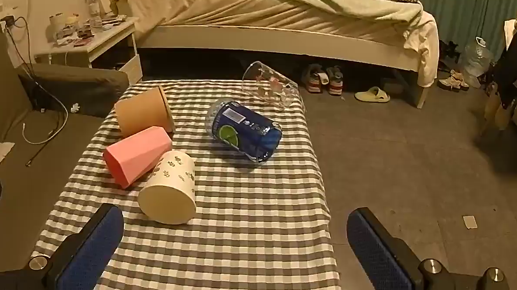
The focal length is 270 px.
how wide would u say the white paper cup at 167,197 is
(Unit: millimetres) Roughly is fine. Number only.
62
which one closer to camera, the white paper cup at 167,197 or the brown paper cup at 148,109?
white paper cup
